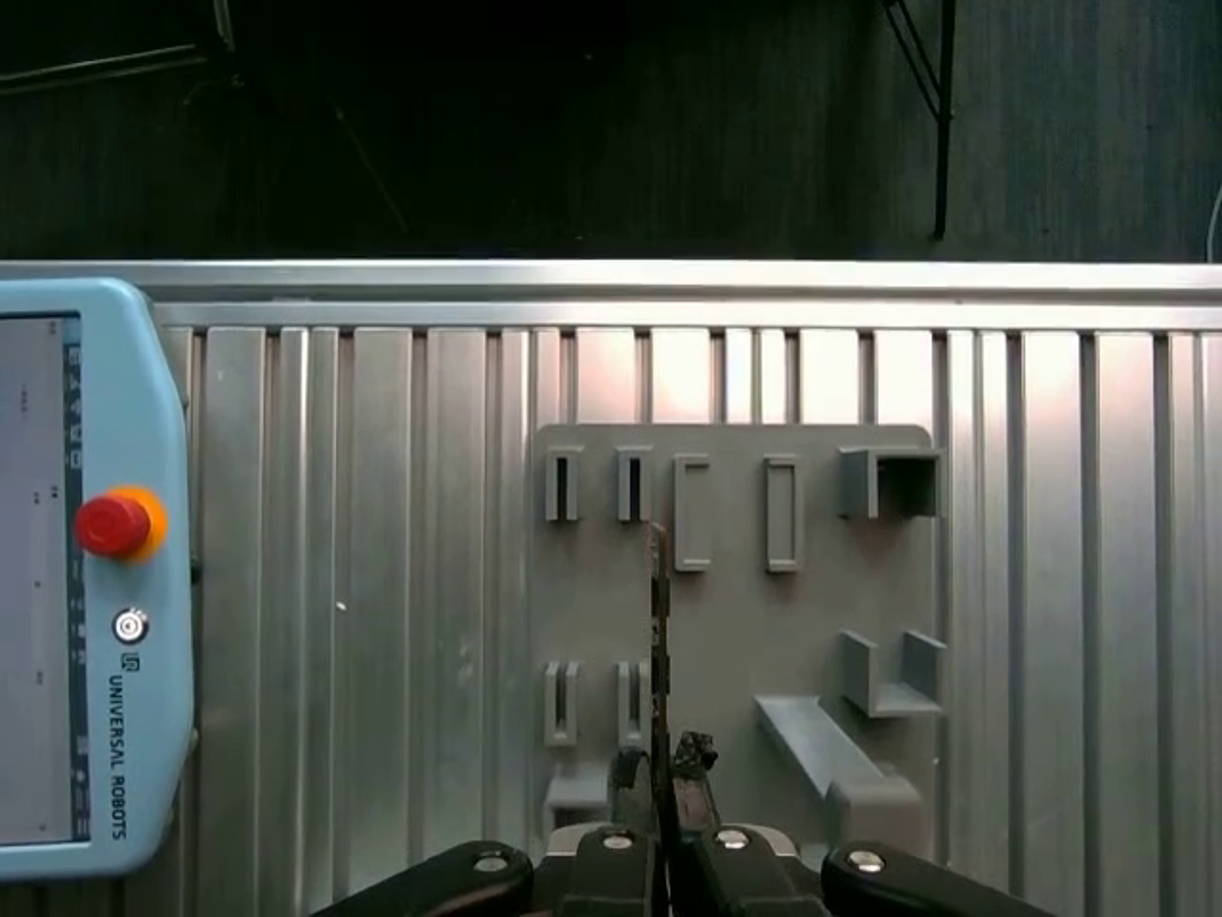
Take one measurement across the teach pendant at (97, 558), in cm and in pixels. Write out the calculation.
Real size ~ 28.9 cm
Edges: (97, 279), (97, 875)
Size in pixels = 875 - 279 = 596 px
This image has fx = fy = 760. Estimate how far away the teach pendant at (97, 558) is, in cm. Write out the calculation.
Distance = focal length * real size / size in pixels = 760 * 28.9 / 596 = 36.9 cm
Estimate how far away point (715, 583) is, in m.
0.391
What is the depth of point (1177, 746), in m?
0.394
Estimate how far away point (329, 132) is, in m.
1.242
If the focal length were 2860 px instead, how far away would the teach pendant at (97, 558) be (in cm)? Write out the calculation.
Distance = focal length * real size / size in pixels = 2860 * 28.9 / 596 = 138.7 cm
